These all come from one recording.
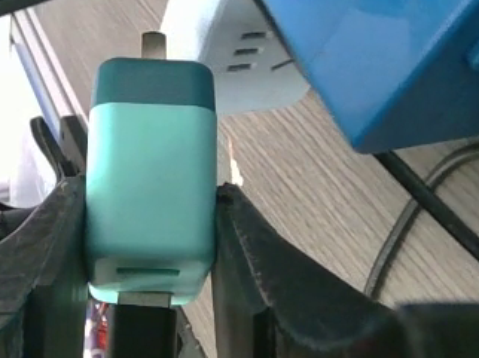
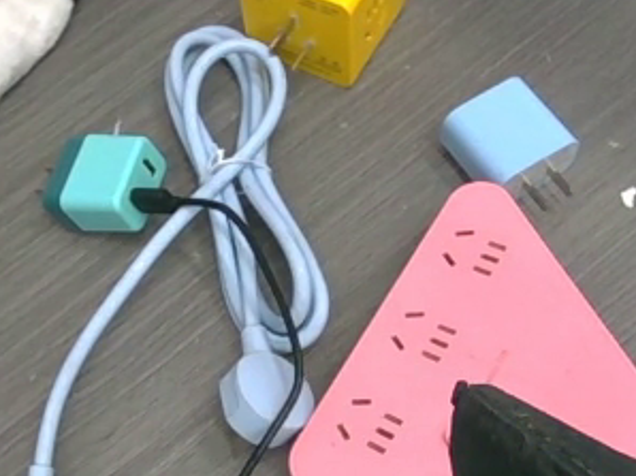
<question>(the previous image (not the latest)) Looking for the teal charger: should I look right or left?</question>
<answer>left</answer>
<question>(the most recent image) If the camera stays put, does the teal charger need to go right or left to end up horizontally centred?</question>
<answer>right</answer>
